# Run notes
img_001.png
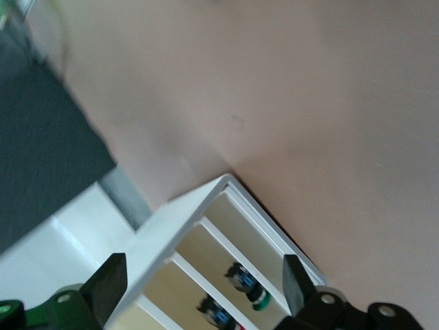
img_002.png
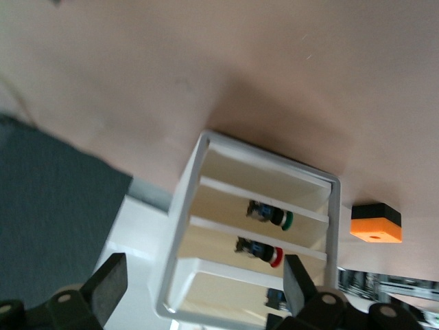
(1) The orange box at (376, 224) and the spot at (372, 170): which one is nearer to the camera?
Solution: spot at (372, 170)
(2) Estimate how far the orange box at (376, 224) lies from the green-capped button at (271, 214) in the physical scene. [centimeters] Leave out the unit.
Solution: 25.8
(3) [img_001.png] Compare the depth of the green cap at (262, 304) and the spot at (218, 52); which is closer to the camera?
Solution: spot at (218, 52)
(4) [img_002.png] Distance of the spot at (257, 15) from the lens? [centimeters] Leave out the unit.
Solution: 25.5
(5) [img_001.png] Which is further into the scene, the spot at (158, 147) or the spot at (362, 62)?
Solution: spot at (158, 147)
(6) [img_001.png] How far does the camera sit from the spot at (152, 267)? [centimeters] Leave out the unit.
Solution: 33.5
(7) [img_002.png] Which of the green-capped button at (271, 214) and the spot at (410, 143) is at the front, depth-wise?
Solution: spot at (410, 143)
